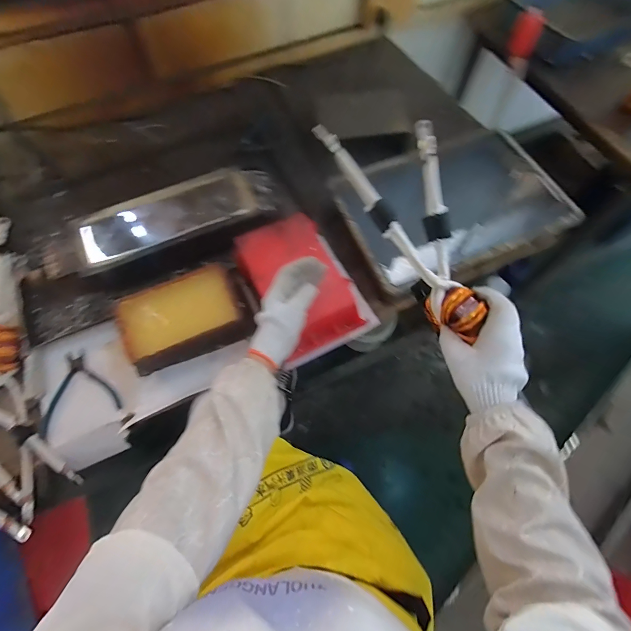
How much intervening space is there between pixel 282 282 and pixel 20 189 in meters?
0.748

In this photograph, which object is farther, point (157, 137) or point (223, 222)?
point (157, 137)

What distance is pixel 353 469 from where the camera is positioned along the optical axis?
1290mm

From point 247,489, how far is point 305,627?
0.451 feet

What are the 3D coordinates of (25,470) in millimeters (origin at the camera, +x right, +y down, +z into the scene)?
(-492, 263, 589)

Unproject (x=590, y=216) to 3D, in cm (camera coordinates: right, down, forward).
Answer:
(91.3, -32.8, 115.1)

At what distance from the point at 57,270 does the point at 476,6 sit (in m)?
1.397

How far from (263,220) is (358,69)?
27.38 inches

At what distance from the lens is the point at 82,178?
843 millimetres

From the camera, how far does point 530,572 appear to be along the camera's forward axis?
12.12 inches

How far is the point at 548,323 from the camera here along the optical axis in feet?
5.265

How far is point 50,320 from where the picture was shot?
68.0cm

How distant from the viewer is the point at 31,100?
2.776ft

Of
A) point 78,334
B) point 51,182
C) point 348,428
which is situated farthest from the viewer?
point 348,428

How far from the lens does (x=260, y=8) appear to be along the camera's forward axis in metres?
0.909

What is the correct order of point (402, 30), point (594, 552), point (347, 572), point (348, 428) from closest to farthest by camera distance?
1. point (594, 552)
2. point (347, 572)
3. point (402, 30)
4. point (348, 428)

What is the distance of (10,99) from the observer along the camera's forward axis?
825 mm

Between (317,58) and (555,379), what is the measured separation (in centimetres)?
155.0

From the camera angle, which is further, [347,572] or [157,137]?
[157,137]

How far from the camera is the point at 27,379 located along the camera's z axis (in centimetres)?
61.5

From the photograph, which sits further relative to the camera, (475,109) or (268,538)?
(475,109)

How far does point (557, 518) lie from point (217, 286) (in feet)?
1.875

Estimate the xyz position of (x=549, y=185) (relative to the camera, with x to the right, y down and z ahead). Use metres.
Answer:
(0.473, -0.262, 0.703)
